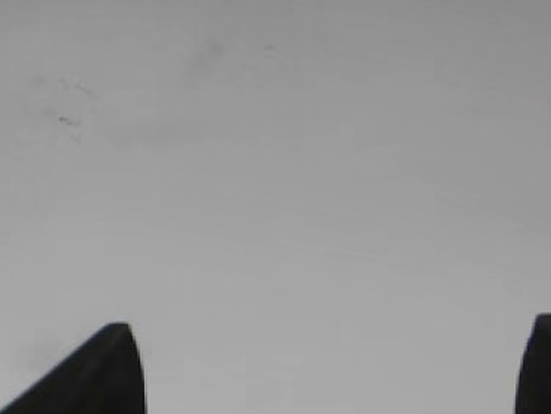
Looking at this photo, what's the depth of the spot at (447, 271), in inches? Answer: About 14.8 inches
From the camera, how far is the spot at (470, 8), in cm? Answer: About 51.8 centimeters
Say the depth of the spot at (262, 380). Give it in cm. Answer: About 34.0 centimeters
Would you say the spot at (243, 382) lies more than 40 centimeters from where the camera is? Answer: Nope
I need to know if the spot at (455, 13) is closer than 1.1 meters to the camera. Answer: Yep
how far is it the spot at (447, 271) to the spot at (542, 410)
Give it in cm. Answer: About 27.4 centimeters
